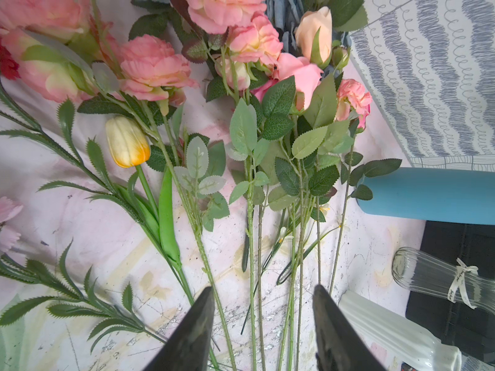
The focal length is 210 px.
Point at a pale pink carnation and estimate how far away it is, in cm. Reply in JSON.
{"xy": [254, 44], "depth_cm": 19.6}
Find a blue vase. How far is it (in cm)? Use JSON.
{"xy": [440, 195], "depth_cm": 33.2}
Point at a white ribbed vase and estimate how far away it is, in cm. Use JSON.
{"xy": [405, 338], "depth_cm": 33.1}
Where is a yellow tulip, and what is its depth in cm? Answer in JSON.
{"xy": [126, 139], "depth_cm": 18.6}
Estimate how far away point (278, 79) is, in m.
0.236
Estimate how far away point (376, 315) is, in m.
0.376
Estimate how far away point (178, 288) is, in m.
0.247
